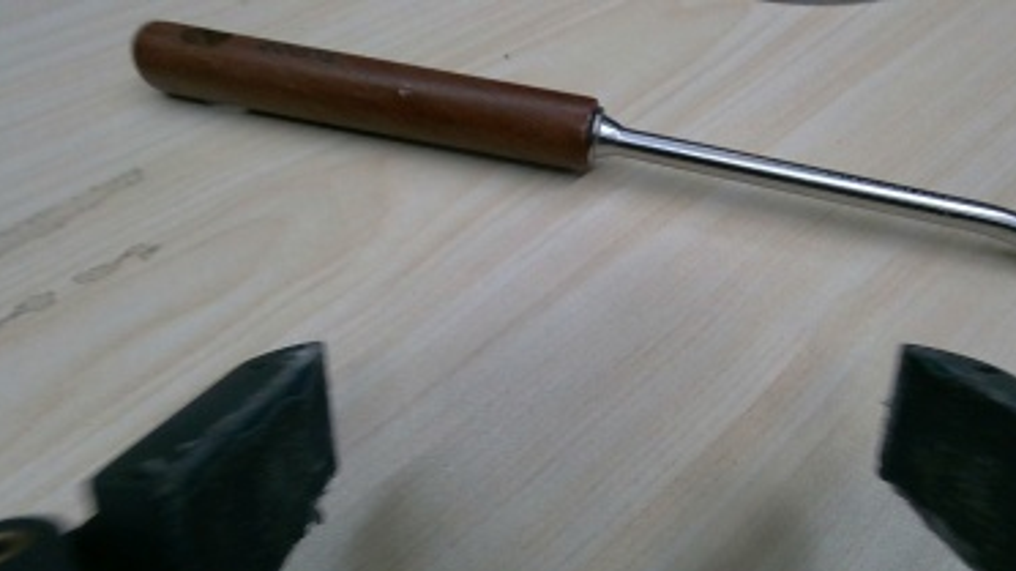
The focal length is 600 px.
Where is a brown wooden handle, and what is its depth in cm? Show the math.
Pixel: (503, 118)
Edge pixels: (357, 126), (369, 58)
Apparent size = √((369 − 357)² + (126 − 58)²) = 69 px
Real size ≈ 1.7 cm
Depth = focal length × real size / apparent size = 600 × 1.7 / 69 = 14.8 cm
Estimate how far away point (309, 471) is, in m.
0.079
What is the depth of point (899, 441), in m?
0.084
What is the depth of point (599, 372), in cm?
12.6
